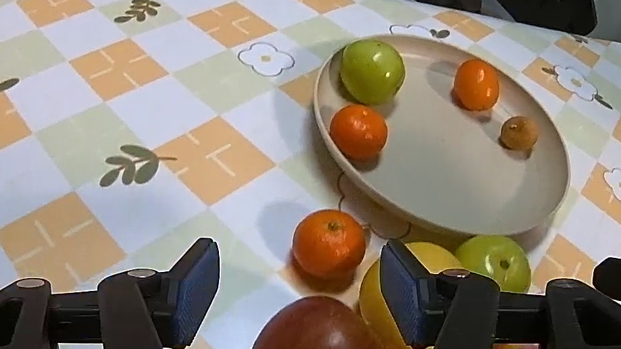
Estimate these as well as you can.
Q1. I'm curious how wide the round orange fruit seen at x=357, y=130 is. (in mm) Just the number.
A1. 36

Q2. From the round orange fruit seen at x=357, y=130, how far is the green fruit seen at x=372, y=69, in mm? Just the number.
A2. 56

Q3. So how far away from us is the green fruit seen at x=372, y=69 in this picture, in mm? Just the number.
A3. 348

